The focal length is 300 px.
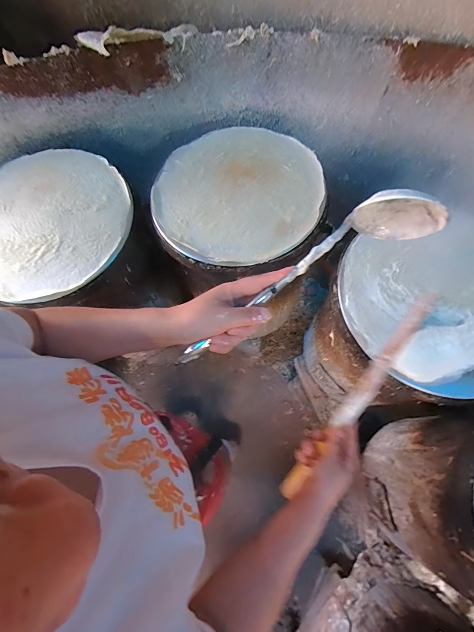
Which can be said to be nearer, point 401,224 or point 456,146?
point 401,224

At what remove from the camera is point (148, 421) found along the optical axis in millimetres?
349

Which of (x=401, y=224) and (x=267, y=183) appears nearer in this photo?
(x=401, y=224)

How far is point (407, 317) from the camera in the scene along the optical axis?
543 millimetres

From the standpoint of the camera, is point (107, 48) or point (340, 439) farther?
point (107, 48)

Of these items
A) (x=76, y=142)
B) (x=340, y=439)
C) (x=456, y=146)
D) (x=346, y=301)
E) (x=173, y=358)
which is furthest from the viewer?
(x=173, y=358)

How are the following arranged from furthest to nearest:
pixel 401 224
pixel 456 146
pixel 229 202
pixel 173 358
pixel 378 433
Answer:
pixel 173 358 > pixel 378 433 > pixel 456 146 > pixel 229 202 > pixel 401 224

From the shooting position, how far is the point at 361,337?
54.1cm

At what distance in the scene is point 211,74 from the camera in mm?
694

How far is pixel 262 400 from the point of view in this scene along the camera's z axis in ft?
4.478

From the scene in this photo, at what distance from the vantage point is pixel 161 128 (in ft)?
2.689

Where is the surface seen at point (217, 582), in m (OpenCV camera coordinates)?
(-0.025, 0.336, 0.376)

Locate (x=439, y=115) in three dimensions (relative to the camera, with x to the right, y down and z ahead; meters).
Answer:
(0.477, -0.472, 0.702)

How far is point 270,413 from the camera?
134.0 cm

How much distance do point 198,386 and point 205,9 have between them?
1.312m

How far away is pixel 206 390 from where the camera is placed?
1435 millimetres

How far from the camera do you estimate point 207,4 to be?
731 millimetres

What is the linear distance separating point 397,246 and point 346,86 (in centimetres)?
41.4

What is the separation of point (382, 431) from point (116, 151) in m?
1.167

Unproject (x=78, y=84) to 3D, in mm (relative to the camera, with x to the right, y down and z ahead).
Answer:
(-383, -559, 722)

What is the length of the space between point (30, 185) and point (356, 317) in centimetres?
78.8

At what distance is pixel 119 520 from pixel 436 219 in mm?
410

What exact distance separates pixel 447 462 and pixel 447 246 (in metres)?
0.407
